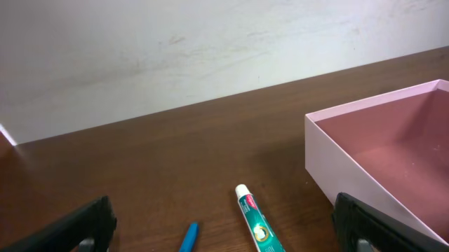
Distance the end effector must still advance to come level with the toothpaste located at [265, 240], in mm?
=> The toothpaste located at [265, 240] is 88 millimeters ahead.
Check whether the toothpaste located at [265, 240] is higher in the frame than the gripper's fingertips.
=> No.
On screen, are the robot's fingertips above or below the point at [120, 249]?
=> The robot's fingertips appear above the point at [120, 249] in the frame.
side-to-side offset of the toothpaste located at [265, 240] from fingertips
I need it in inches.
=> Roughly 1.7 inches to the right.
